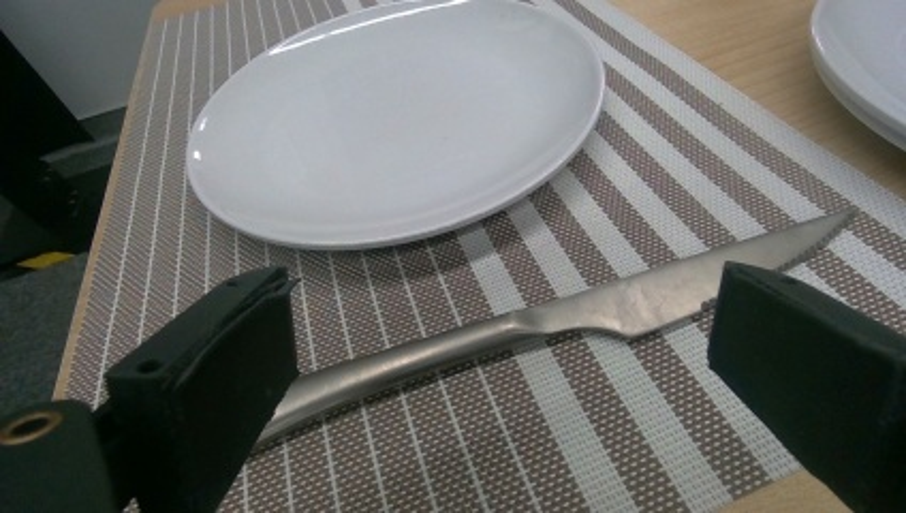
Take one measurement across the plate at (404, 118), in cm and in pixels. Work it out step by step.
Physical size ≈ 19.0 cm
Opposite edges: (191, 179), (601, 67)
Size in pixels = √((601 - 191)² + (179 - 67)²) = 425 px
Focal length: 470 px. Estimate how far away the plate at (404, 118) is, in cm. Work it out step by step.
Depth = focal length × physical size / size in pixels = 470 × 19.0 / 425 = 21.0 cm
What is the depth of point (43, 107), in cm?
111.1
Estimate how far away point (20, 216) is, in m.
1.215
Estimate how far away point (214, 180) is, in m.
0.204
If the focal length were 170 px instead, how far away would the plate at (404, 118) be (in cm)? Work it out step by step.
Depth = focal length × physical size / size in pixels = 170 × 19.0 / 425 = 7.6 cm
